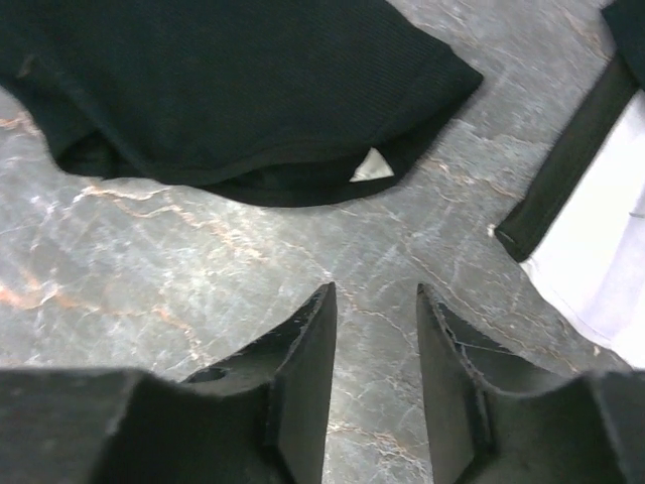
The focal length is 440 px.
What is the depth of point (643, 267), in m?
0.191
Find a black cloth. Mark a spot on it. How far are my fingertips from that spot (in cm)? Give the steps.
Where the fingertips would meet: at (376, 292), depth ~ 15.0 cm
Black cloth: at (233, 98), depth ~ 18.7 cm
Ahead = object depth - fingertip depth = 18.7 - 15.0 = 3.7 cm
Right of the fingertips ~ -6.2 cm
Down from the fingertips ~ -7.9 cm
Distance = sqrt(ahead**2 + right**2 + down**2) = sqrt(3.7**2 + (-6.2)**2 + (-7.9)**2) = 10.7 cm
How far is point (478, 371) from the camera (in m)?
0.076
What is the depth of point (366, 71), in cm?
17.9
